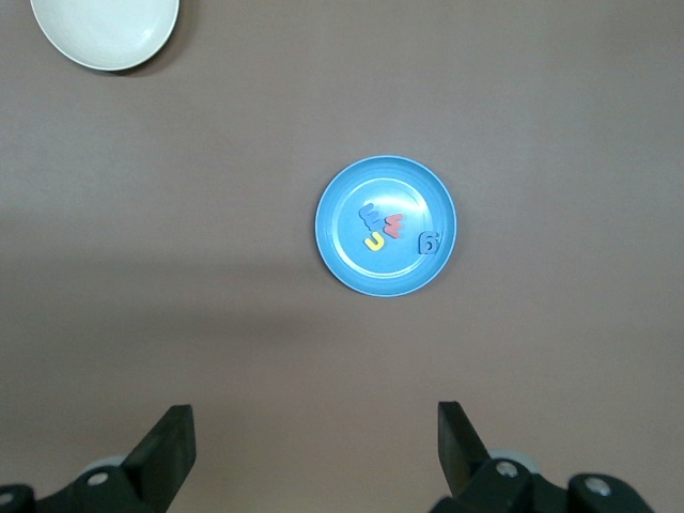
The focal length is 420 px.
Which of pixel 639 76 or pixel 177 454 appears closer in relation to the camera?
pixel 177 454

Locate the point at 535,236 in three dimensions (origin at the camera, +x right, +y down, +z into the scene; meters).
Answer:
(0.279, -0.031, 0.599)

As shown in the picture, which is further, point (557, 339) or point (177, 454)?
point (557, 339)

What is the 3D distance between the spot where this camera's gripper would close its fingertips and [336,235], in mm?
440

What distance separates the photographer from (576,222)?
59.7 centimetres

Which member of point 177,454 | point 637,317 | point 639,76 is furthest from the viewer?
point 637,317

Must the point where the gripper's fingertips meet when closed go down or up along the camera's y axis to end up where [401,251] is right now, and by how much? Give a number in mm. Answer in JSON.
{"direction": "up", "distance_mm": 69}

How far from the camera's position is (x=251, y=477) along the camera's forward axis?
0.643 meters

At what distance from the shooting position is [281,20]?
56.9 cm

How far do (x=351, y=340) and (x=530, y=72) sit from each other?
18.13 inches

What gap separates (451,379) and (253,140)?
18.01 inches

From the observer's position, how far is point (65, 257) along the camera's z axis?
0.606 meters

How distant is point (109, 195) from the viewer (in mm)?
596

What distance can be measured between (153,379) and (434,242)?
470 mm

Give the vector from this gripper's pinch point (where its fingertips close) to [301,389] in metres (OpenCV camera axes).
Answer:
(-0.053, 0.140, 0.463)

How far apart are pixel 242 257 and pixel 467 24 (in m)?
0.456

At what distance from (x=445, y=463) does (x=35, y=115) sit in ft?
2.311

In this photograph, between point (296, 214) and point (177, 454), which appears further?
point (296, 214)

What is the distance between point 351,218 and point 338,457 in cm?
37.0

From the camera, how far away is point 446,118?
58.2 cm

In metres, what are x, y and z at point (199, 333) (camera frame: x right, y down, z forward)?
(-0.217, 0.114, 0.618)

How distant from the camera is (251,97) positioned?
1.906 feet

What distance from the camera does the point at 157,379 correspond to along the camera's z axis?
62.6 centimetres

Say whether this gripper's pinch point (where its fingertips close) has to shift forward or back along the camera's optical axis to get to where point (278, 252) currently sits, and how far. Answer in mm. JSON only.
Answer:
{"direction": "forward", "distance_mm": 440}

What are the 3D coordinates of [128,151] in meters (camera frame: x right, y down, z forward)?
(-0.309, -0.154, 0.589)

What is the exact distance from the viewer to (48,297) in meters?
0.612

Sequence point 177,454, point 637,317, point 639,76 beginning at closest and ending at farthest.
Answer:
point 177,454, point 639,76, point 637,317
